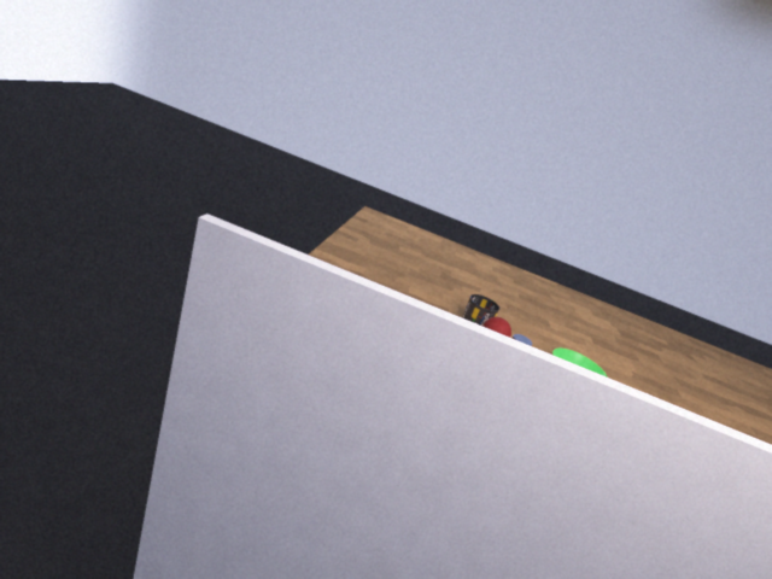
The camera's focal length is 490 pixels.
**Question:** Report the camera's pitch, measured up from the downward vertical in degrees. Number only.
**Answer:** 66

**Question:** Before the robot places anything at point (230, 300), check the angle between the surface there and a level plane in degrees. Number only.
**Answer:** 90

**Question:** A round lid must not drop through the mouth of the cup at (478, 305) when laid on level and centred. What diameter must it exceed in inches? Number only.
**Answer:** 3

